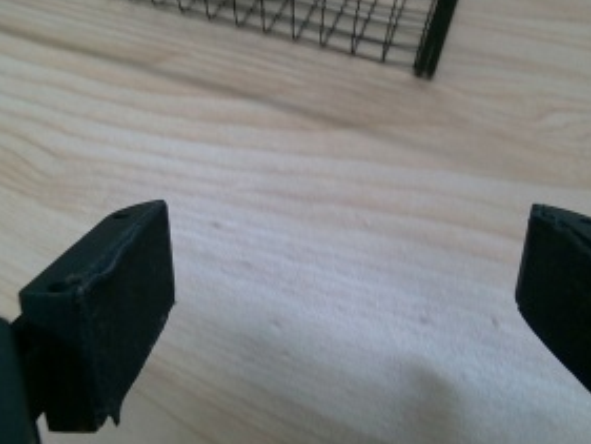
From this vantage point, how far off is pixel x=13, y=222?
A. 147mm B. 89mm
A
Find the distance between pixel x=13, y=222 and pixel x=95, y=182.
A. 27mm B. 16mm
A
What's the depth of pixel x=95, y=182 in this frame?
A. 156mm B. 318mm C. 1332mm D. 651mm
A
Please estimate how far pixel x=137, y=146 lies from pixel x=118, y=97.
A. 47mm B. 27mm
B
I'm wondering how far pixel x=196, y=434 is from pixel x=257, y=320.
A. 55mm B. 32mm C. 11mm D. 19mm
B
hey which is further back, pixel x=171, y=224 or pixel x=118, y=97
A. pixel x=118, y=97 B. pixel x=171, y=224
A
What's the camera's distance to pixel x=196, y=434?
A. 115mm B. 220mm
A
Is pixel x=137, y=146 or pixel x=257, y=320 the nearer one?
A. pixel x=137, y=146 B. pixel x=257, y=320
B
